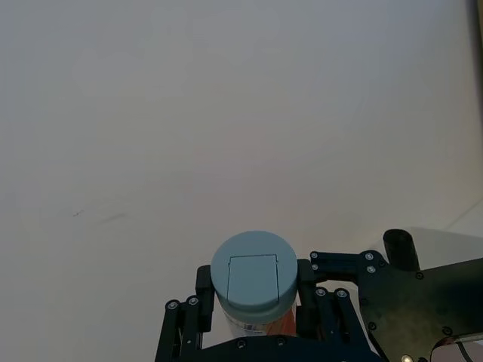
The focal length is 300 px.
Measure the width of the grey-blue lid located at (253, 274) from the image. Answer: 4.9 centimetres
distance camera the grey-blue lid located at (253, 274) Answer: 17.5 centimetres
